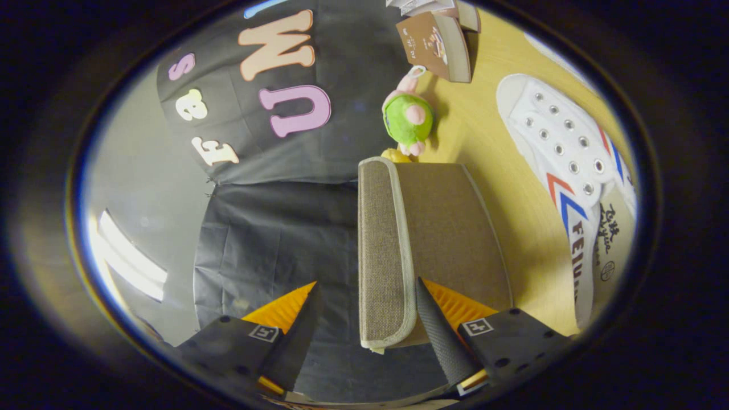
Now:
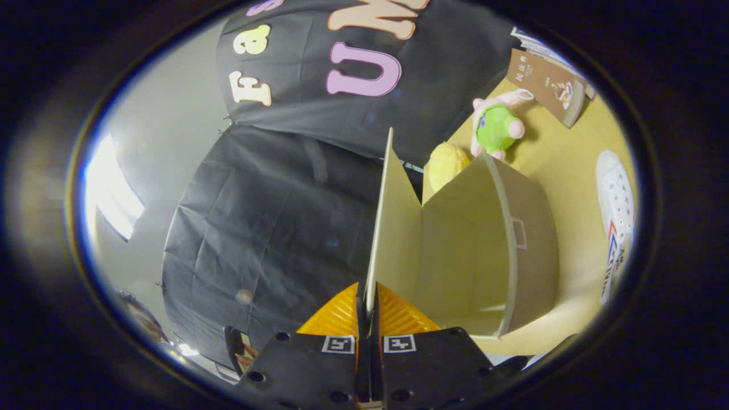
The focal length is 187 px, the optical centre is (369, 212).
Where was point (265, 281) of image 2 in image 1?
hidden
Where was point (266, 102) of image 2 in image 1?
[235, 160]
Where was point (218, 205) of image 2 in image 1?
[226, 259]
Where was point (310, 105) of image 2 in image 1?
[270, 152]
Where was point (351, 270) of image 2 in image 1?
[351, 289]
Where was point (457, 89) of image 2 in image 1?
[382, 94]
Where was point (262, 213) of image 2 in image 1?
[262, 258]
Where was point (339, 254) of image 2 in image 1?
[337, 278]
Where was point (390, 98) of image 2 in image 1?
[333, 124]
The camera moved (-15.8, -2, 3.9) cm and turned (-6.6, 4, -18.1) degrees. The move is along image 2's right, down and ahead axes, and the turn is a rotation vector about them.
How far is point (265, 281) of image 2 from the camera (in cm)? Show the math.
Same point in image 1: hidden, so can't triangulate
Depth ≈ 65.2 cm
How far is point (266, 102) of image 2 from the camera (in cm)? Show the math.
Same point in image 1: (235, 160)
Lens distortion: too large to triangulate
Depth ≈ 77.7 cm
